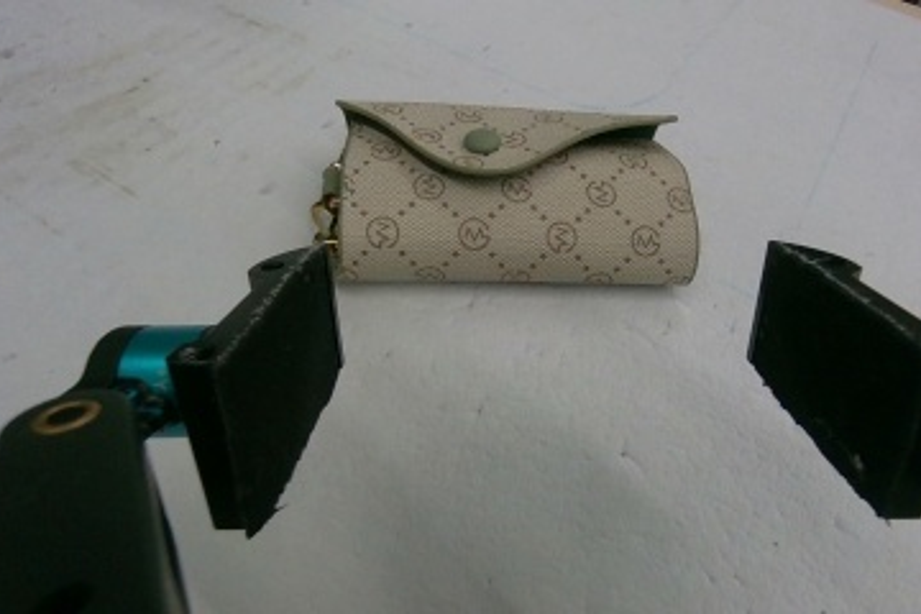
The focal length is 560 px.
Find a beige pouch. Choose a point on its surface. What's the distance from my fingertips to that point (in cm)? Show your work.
Where the fingertips would meet: at (544, 339), depth: about 11.2 cm
Beige pouch: at (479, 193), depth: about 15.1 cm
Ahead = object depth - fingertip depth = 15.1 - 11.2 = 3.9 cm
Right of the fingertips: about -1.4 cm
Down from the fingertips: about -3.7 cm
Distance = sqrt(ahead^2 + right^2 + down^2) = sqrt(3.9^2 + (-1.4)^2 + (-3.7)^2) = 5.6 cm
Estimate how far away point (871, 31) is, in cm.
28.6
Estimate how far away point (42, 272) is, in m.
0.153
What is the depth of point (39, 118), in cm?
19.1
